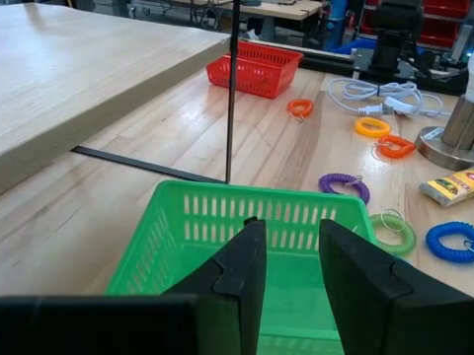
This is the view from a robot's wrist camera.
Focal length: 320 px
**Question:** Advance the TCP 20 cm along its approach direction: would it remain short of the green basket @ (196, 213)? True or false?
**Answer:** False.

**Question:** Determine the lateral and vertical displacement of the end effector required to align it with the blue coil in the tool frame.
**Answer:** Right 16.2 cm, then down 10.1 cm.

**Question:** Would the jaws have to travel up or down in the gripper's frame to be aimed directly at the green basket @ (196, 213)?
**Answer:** Down.

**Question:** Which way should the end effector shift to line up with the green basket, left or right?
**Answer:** Left.

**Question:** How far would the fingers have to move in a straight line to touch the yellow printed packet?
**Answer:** 32.5 cm.

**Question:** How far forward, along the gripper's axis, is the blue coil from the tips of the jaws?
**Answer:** 14.0 cm.

